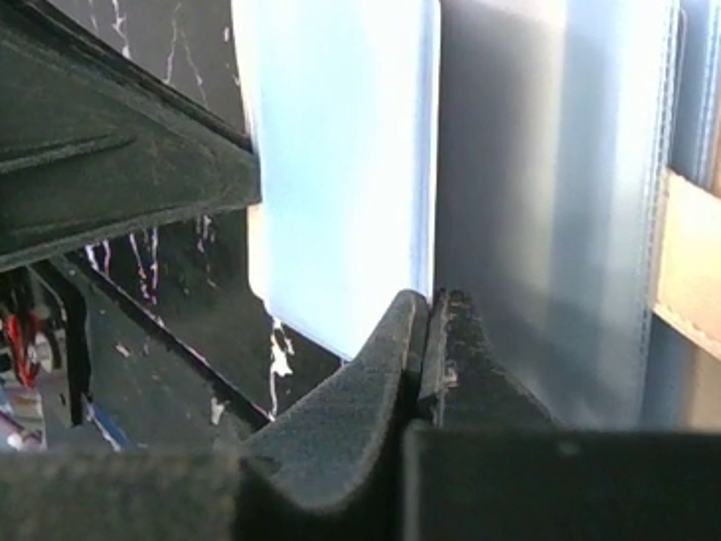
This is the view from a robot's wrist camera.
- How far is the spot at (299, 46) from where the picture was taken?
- 19.6 cm
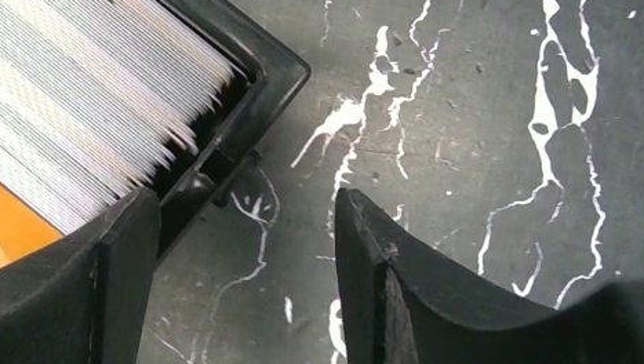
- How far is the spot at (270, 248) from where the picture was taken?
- 23.6 cm
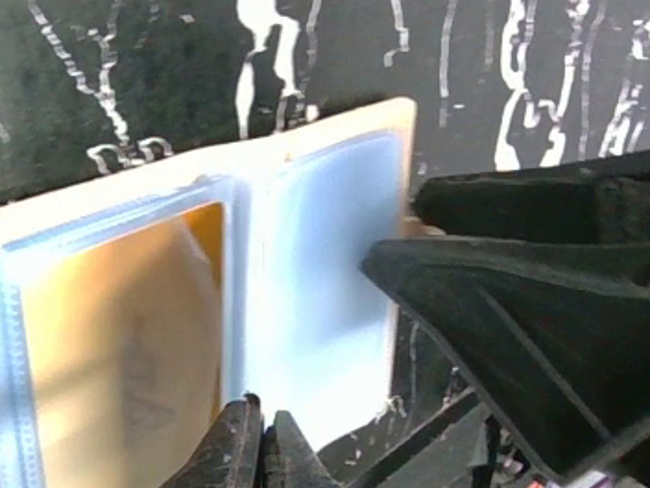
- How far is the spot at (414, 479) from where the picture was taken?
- 35.0 cm
